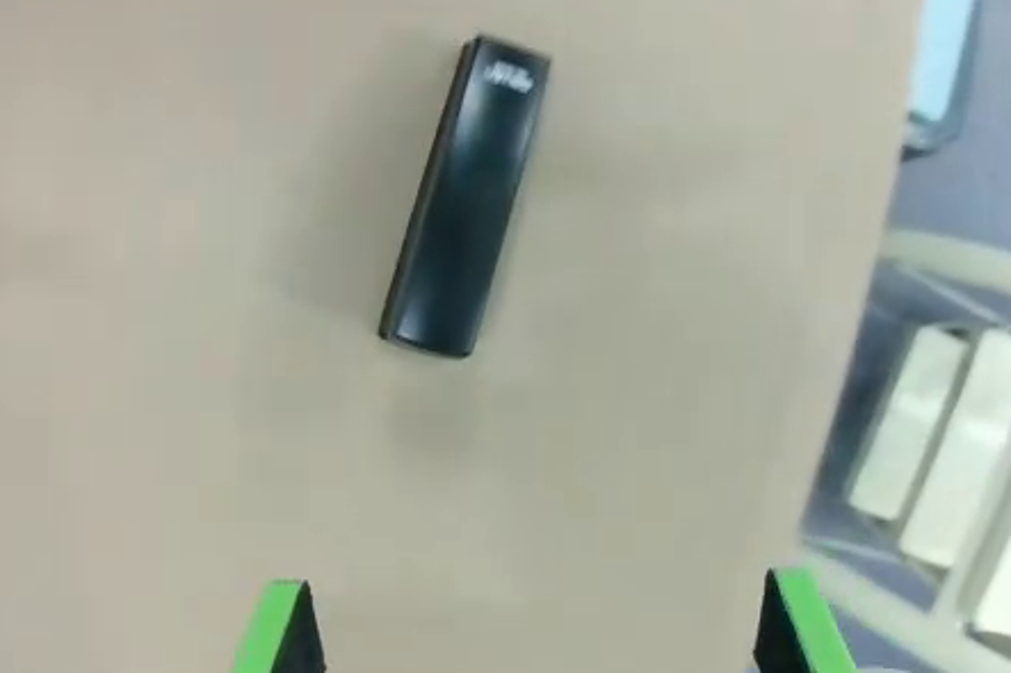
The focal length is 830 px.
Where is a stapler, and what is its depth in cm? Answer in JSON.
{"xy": [464, 197], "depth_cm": 26.8}
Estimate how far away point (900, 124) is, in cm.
34.5
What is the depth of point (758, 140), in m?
0.332
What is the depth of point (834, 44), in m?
0.332
